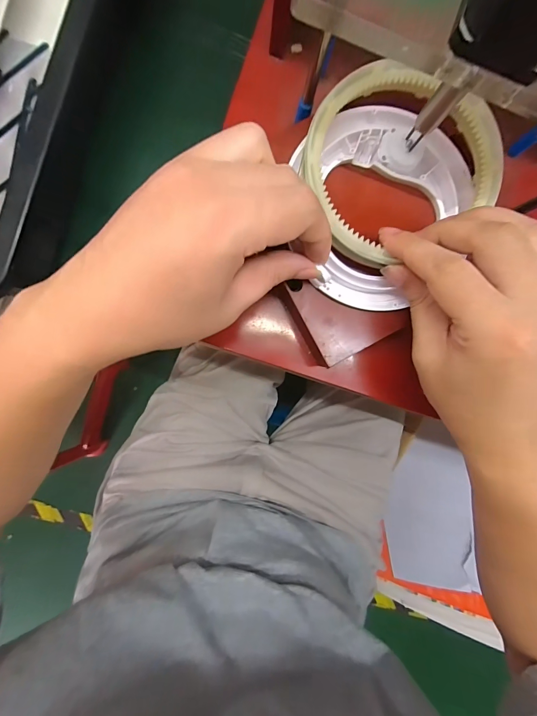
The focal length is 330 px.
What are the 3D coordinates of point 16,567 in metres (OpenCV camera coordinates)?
(-0.720, 0.599, 0.932)

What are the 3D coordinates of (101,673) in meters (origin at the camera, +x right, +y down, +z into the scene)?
(-0.108, 0.205, 0.212)

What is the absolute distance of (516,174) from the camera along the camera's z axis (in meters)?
0.272

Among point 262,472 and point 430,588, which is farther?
point 430,588

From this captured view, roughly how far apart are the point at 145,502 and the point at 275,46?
47.8 cm

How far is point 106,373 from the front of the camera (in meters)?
0.810

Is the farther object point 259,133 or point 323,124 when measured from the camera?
point 323,124

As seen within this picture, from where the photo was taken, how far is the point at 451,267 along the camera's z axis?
6.69 inches

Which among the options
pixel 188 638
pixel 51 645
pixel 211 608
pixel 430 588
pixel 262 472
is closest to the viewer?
pixel 51 645

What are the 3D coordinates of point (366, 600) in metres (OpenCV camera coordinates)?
(0.135, 0.333, 0.449)

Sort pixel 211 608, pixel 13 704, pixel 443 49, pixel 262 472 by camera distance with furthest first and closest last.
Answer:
1. pixel 262 472
2. pixel 211 608
3. pixel 13 704
4. pixel 443 49

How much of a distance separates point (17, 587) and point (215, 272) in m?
1.254

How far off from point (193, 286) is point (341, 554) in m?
0.428

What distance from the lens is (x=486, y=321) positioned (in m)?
0.159

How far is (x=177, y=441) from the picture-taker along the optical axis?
1.407ft

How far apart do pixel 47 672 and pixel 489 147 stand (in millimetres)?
412

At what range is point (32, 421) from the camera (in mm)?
193

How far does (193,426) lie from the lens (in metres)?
0.432

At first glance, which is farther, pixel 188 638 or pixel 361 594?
pixel 361 594

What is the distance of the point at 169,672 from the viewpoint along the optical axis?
240 millimetres

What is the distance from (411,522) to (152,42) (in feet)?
3.687

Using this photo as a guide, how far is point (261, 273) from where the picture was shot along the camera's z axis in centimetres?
18.3

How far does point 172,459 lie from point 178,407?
0.218ft
